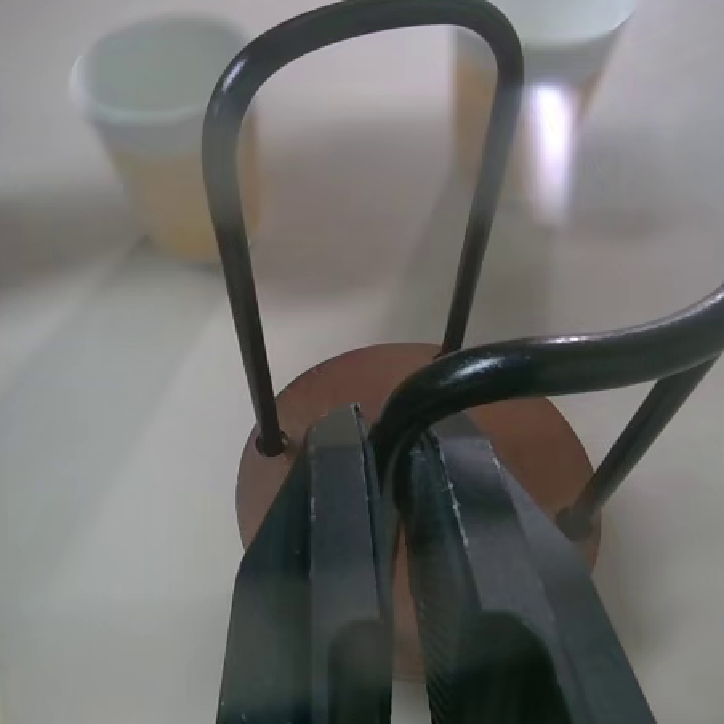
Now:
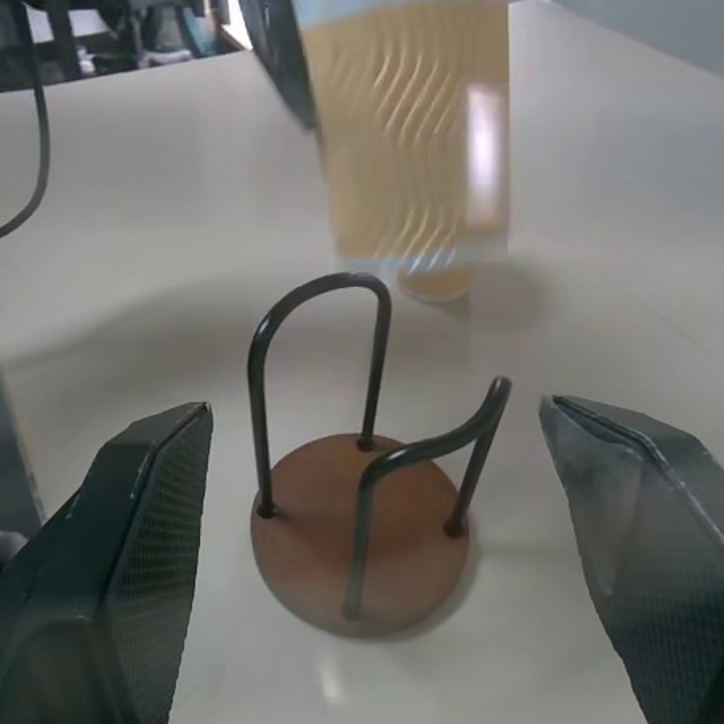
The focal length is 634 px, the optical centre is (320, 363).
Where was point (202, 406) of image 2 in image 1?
on the gripper
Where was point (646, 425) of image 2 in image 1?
on the gripper
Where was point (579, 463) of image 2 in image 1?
on the gripper
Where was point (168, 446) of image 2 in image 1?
on the gripper
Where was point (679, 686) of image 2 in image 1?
on the gripper
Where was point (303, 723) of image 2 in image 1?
out of view
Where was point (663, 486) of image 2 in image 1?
on the gripper
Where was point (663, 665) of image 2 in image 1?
on the gripper
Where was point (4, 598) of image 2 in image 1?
on the gripper
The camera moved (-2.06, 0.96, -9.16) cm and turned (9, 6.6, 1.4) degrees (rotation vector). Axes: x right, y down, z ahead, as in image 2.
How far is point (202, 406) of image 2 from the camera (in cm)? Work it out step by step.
Same point in image 1: it moves with the camera, so can't triangulate
Estimated depth ~ 9.9 cm
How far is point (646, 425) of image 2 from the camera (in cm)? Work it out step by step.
Same point in image 1: it moves with the camera, so can't triangulate
Estimated depth ~ 8.0 cm
